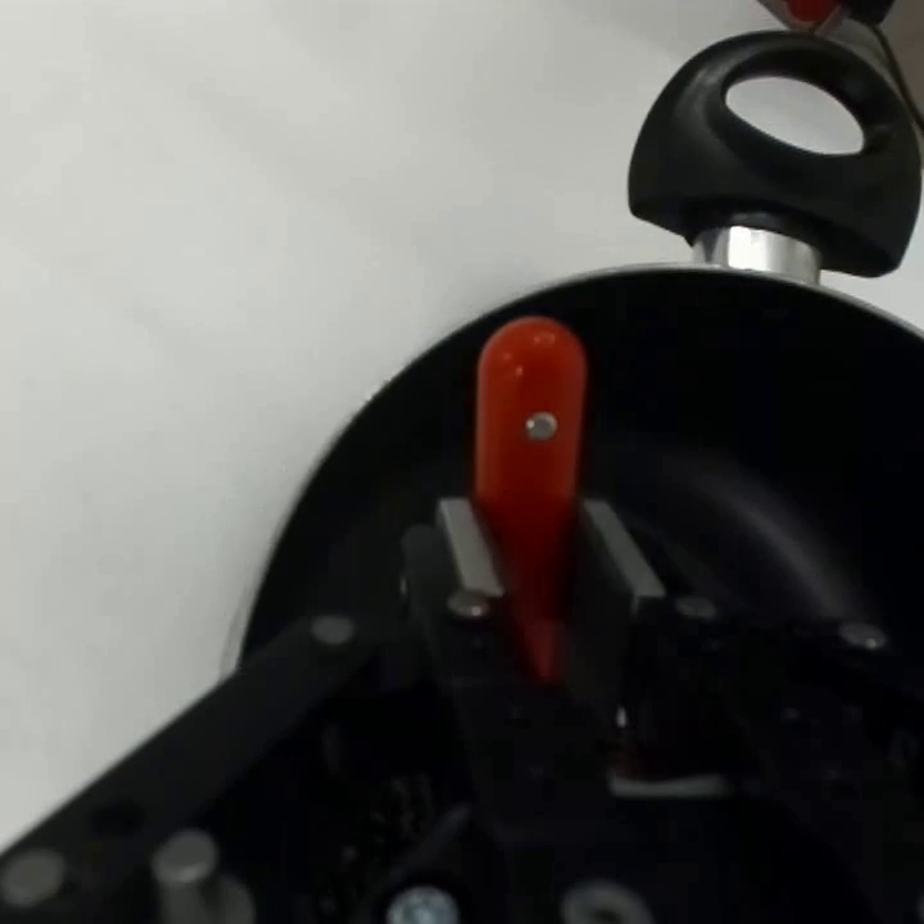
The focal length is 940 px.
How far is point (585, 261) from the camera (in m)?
0.36
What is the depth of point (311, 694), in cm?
10.9
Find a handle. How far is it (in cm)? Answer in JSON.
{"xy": [716, 177], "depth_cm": 25.6}
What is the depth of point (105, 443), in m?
0.31
